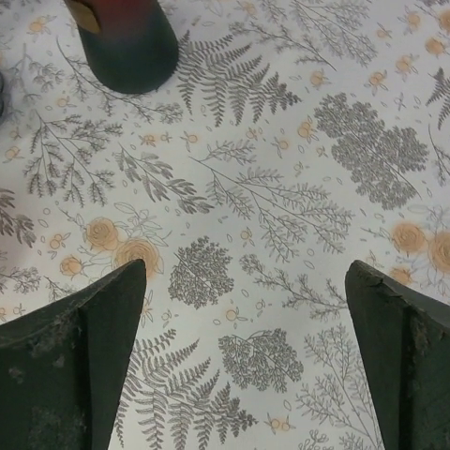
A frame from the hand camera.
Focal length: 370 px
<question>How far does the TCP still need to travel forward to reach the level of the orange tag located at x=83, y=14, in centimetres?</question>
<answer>22.2 centimetres or so.</answer>
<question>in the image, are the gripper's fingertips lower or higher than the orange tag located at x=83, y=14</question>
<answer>In the image, the gripper's fingertips appear lower than the orange tag located at x=83, y=14.</answer>
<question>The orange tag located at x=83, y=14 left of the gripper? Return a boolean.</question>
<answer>true</answer>
